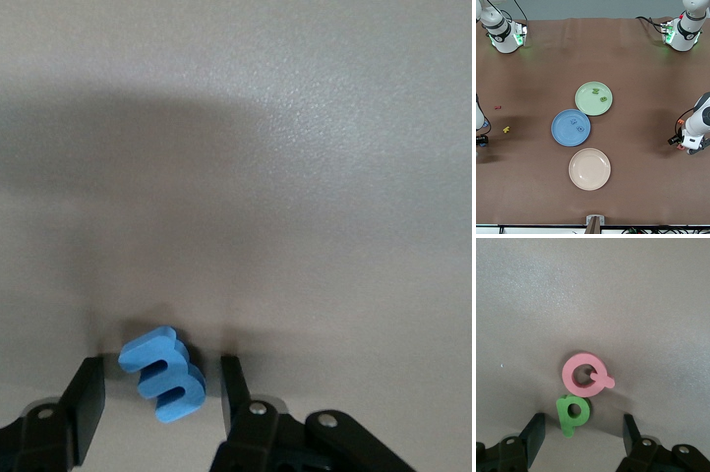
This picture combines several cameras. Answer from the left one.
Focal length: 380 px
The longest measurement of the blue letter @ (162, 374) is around 36 mm.
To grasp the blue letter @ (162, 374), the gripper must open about 25 mm.
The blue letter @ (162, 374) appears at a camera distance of 146 mm.
